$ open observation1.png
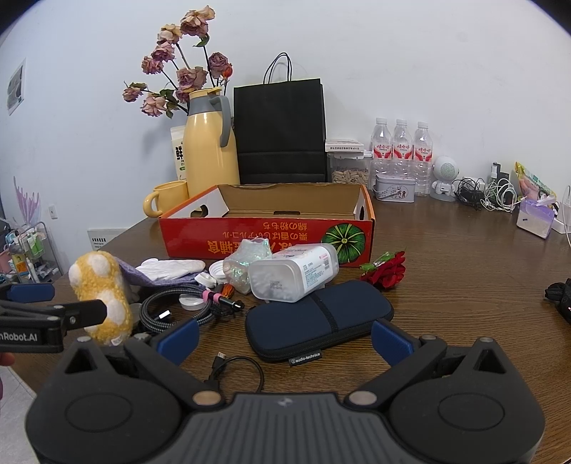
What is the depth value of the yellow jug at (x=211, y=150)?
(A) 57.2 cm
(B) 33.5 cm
(A) 57.2 cm
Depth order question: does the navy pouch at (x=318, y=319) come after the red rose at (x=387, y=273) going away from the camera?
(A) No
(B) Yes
(A) No
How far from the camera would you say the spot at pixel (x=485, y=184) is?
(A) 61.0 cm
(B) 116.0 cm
(A) 61.0 cm
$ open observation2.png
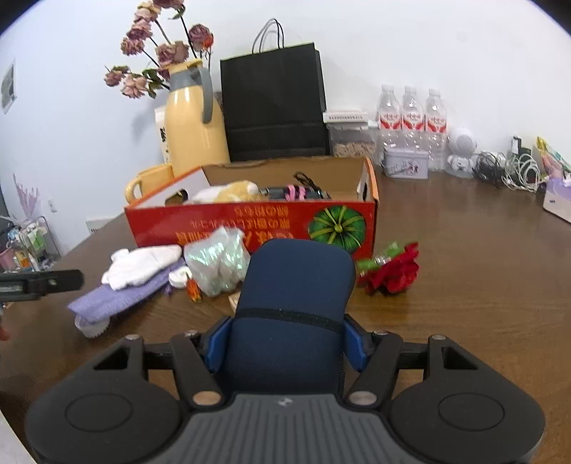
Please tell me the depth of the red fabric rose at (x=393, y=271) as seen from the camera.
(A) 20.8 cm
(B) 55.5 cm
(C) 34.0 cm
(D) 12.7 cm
(A) 20.8 cm
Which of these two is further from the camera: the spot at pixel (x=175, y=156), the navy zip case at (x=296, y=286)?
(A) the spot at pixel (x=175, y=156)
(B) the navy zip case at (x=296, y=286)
(A) the spot at pixel (x=175, y=156)
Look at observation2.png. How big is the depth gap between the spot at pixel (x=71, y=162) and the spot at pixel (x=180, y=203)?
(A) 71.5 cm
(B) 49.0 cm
(B) 49.0 cm
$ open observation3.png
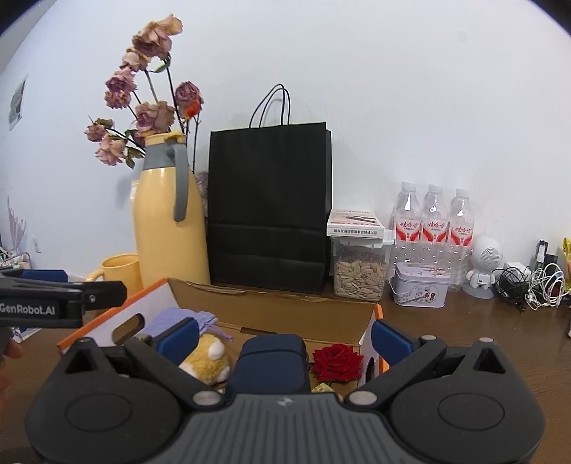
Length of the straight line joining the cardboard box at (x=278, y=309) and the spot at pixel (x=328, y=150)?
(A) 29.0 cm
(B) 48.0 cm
(A) 29.0 cm
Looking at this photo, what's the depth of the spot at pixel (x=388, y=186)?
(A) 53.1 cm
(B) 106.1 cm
(A) 53.1 cm
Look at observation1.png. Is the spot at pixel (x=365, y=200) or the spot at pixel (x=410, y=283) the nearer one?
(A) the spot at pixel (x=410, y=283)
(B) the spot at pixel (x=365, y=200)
(A) the spot at pixel (x=410, y=283)
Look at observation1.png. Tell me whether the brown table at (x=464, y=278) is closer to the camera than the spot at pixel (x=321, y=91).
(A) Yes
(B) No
(A) Yes
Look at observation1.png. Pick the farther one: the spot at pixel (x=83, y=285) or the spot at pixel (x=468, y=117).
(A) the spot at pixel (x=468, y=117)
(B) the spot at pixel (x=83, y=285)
(A) the spot at pixel (x=468, y=117)
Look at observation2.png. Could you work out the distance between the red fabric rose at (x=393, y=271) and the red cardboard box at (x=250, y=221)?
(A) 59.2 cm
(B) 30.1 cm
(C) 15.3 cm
(C) 15.3 cm
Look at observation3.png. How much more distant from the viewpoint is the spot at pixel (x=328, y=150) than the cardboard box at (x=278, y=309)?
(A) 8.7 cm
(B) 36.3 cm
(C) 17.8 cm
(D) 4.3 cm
(A) 8.7 cm
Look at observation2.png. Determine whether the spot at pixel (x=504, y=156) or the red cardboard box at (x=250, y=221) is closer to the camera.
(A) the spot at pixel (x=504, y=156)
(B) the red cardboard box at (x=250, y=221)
(B) the red cardboard box at (x=250, y=221)
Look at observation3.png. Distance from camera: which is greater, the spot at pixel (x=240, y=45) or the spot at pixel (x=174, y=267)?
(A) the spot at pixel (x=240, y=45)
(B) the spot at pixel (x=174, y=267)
(A) the spot at pixel (x=240, y=45)
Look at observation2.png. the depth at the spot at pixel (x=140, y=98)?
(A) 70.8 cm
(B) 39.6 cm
(A) 70.8 cm
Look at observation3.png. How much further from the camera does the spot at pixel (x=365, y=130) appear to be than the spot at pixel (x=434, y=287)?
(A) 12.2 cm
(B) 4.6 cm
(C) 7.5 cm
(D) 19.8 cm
(C) 7.5 cm
